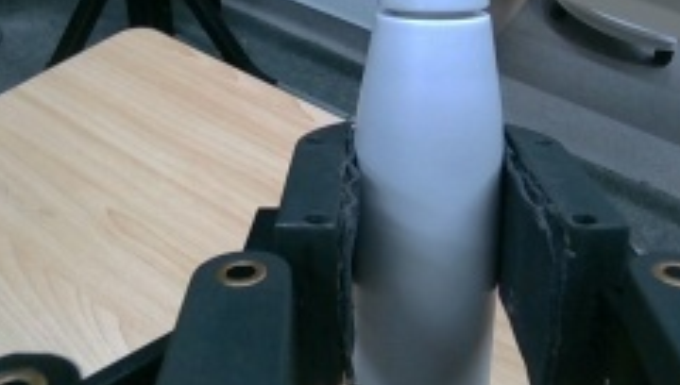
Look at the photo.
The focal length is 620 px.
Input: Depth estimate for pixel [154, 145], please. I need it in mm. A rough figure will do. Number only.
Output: 478
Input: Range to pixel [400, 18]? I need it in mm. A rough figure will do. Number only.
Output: 86
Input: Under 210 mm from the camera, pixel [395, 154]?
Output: Yes.
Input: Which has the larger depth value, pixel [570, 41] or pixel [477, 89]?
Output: pixel [570, 41]
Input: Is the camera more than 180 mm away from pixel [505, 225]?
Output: No.
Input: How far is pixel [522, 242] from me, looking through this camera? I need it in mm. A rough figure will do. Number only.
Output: 86
